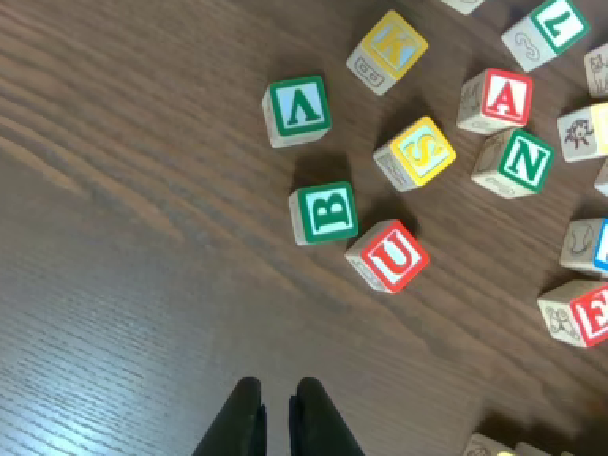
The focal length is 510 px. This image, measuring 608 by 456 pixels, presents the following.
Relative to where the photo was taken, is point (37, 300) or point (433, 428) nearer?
point (37, 300)

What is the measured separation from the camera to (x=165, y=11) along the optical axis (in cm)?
29.8

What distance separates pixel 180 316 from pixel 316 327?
0.080 meters

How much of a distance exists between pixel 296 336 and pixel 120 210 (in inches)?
4.93

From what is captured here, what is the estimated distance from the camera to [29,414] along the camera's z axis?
27.2 cm

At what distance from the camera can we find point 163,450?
0.285 m

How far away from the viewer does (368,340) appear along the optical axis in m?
0.312

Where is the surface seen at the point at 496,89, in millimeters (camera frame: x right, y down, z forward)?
(111, -80, 303)

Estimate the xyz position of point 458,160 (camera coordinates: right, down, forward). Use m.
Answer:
(0.097, -0.043, 0.329)

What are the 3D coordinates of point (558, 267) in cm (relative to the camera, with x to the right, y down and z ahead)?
(16.3, 2.5, 33.8)

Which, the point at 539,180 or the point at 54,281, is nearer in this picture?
the point at 54,281

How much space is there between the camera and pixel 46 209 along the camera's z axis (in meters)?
0.279

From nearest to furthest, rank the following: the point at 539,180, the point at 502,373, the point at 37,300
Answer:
the point at 37,300 < the point at 539,180 < the point at 502,373

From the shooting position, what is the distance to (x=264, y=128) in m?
0.306

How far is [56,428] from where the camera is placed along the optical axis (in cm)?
27.5

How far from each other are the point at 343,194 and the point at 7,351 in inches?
8.01

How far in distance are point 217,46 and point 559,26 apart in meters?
0.205

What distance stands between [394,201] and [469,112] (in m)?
0.069

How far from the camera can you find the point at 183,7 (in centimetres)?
30.0

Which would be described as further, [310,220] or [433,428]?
[433,428]

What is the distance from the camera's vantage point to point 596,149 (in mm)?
317

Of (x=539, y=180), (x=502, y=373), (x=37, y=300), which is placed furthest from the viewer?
(x=502, y=373)

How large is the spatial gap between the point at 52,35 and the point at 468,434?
0.343 meters
